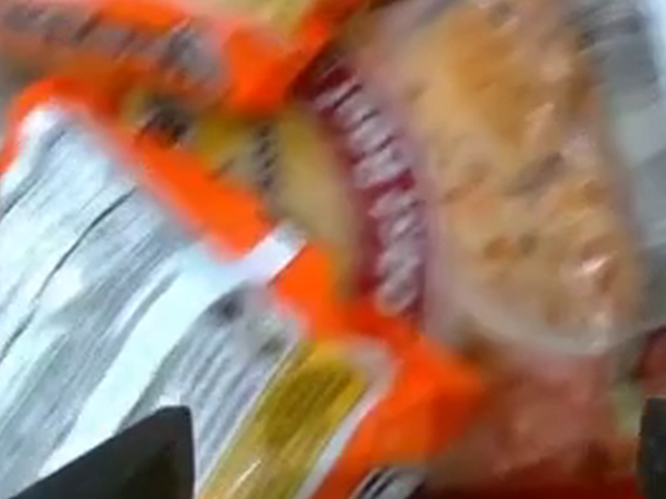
Checking: how far is the spot at pixel [530, 56] from my camera right now?
[a] 8.2 cm
[b] 3.8 cm
[c] 17.9 cm
c

What's the distance to the spot at pixel [659, 472] from the camera position?
[a] 10.0 cm
[b] 17.9 cm
a

Does the spot at pixel [165, 254] lie farther from the camera than the spot at pixel [659, 383]?
[a] Yes
[b] No
b

How much distance lies between the packets at [368, 229] and the spot at pixel [165, 254], point to point?
[a] 4.3 cm
[b] 1.1 cm
[c] 2.2 cm
[d] 8.3 cm
a

Estimate the distance that separates the spot at pixel [191, 226] and the spot at pixel [530, 56].
[a] 3.8 cm
[b] 5.6 cm
[c] 8.3 cm
[d] 2.6 cm
c

